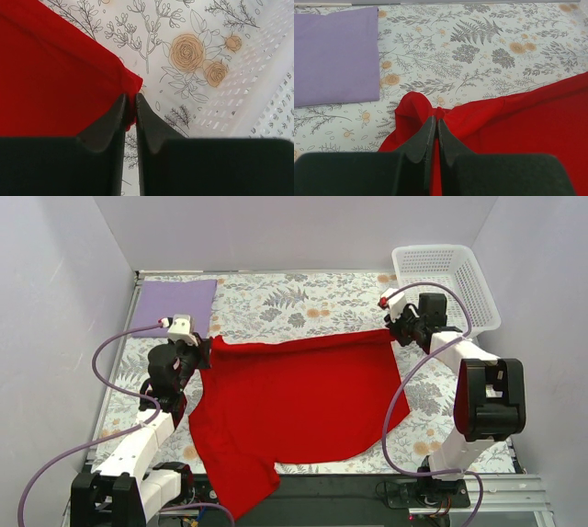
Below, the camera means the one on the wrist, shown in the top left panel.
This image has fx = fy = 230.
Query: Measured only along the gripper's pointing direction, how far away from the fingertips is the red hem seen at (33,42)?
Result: About 6 cm.
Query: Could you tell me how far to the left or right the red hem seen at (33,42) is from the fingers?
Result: About 8 cm to the left, I think.
